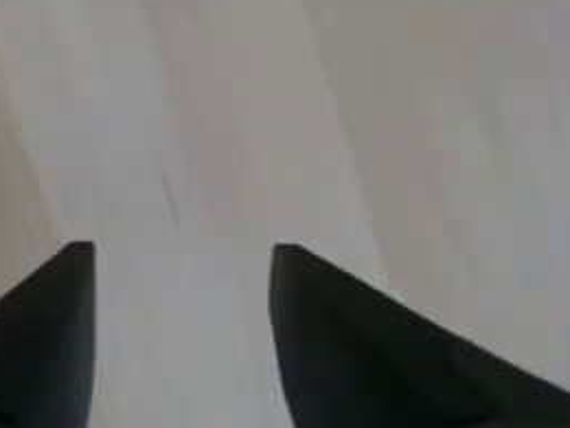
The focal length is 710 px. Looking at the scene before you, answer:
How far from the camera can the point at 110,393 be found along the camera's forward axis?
0.215 m

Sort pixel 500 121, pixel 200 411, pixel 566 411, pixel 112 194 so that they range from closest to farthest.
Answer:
pixel 566 411 < pixel 112 194 < pixel 200 411 < pixel 500 121

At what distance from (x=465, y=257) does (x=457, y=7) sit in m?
0.080

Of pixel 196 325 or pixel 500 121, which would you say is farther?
pixel 500 121

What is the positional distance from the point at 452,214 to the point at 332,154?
46 millimetres

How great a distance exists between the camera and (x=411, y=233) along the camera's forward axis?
24.3 cm

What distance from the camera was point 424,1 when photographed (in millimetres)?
232

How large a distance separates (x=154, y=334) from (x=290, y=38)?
99mm

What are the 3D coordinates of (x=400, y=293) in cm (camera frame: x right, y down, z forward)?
(3.5, 2.5, 24.5)

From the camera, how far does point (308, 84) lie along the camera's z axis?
222 millimetres

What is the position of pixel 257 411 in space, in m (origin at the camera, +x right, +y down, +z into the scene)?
(-0.010, 0.062, 0.233)

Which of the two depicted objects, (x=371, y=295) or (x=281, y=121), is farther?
(x=281, y=121)

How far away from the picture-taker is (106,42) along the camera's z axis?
19.8 cm

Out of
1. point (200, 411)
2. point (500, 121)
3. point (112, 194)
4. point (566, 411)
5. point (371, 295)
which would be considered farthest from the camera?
point (500, 121)

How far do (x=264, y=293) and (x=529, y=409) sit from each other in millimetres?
162

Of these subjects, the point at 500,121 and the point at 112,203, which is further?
the point at 500,121

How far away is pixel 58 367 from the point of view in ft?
0.234

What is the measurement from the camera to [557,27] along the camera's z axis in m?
0.251

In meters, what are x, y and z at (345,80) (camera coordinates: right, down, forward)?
(0.018, -0.041, 0.226)

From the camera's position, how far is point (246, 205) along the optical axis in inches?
8.70

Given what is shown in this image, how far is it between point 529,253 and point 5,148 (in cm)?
17.4

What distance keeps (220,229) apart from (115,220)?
3.3 centimetres

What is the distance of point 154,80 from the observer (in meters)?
0.205
